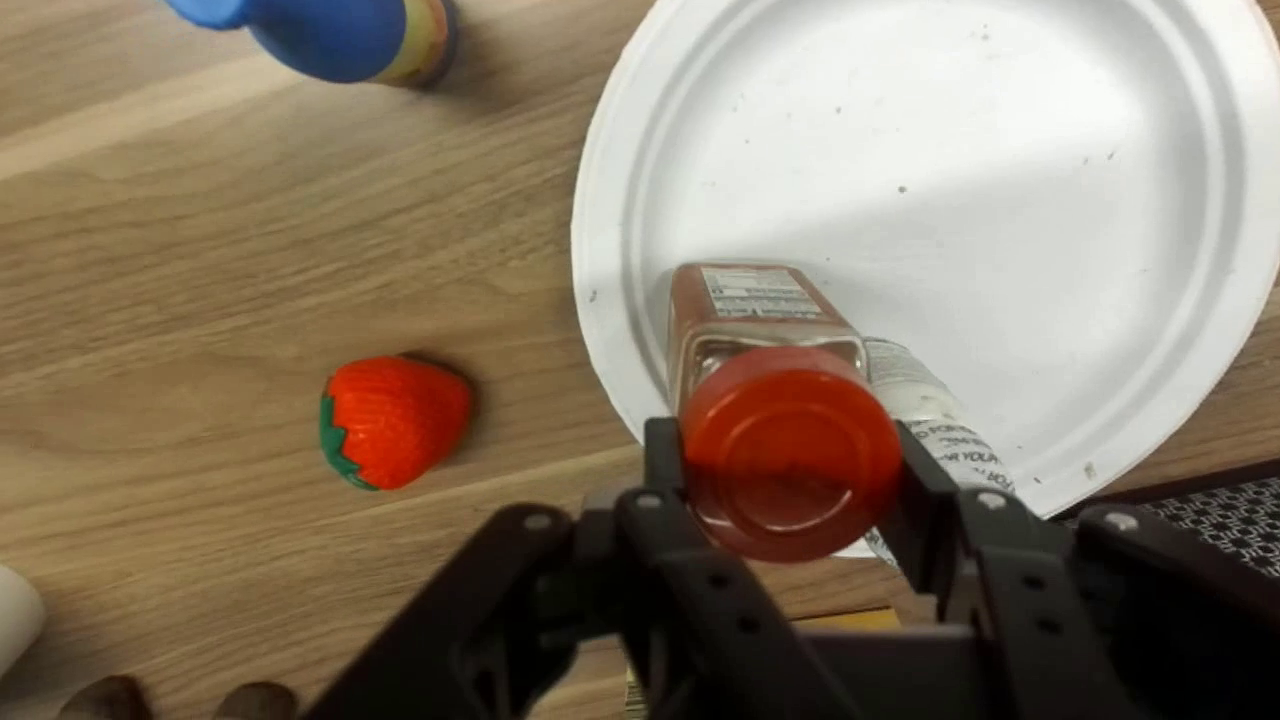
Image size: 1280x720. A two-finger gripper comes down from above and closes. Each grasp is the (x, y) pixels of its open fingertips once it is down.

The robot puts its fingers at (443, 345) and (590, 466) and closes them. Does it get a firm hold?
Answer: No

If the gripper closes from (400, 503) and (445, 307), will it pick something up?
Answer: Yes

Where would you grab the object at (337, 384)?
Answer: [[323, 340], [481, 457]]

